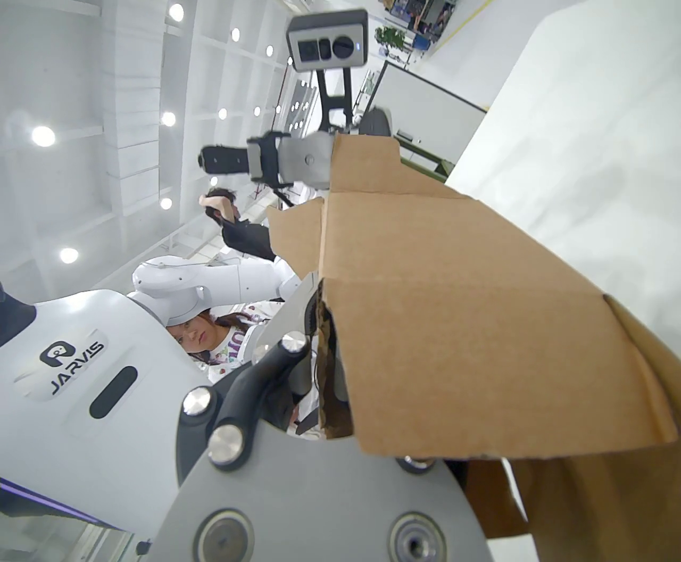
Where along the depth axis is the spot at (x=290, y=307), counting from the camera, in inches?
~4.1 in.

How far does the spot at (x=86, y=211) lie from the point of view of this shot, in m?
~3.438 m.

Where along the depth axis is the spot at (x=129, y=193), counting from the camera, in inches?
~149.0 in.

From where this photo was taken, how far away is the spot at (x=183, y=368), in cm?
~38.0 cm.

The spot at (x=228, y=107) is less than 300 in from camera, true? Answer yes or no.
Yes.

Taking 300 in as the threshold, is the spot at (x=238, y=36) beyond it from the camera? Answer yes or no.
No.

